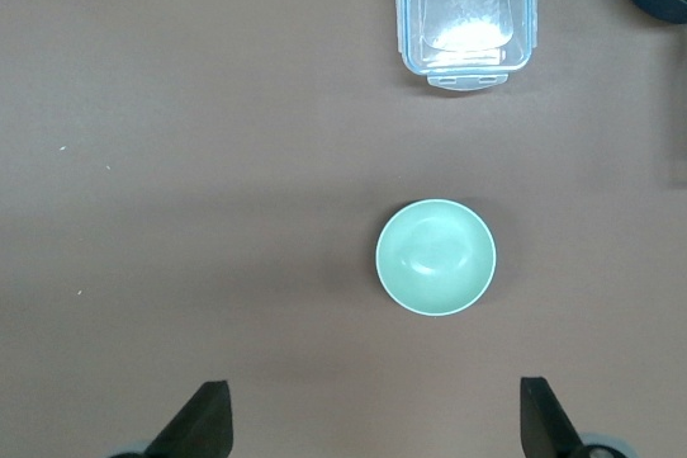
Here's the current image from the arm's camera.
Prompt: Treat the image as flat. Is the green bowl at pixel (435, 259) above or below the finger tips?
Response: above

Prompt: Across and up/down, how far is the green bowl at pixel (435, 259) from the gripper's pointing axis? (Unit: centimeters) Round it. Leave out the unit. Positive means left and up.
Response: [-5, -5]

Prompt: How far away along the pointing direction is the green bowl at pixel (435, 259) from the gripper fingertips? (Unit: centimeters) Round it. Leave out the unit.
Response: 43

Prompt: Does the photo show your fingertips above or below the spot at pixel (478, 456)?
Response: above

